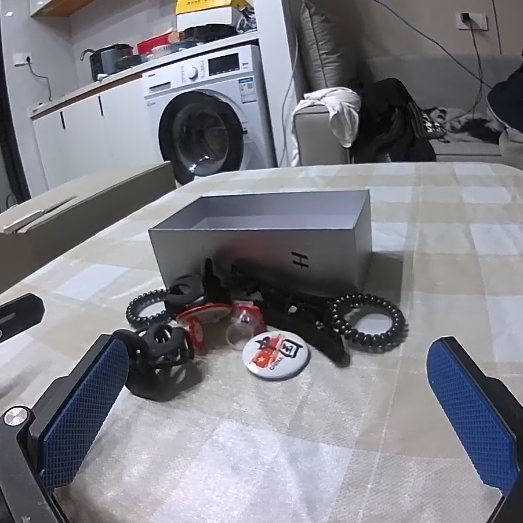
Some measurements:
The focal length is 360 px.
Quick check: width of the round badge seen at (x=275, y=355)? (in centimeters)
approx. 4.3 centimeters
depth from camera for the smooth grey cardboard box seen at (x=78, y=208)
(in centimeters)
approx. 57.1 centimeters
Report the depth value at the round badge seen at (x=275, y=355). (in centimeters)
approx. 22.1 centimeters
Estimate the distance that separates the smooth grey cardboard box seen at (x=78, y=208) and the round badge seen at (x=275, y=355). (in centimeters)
approx. 51.7 centimeters
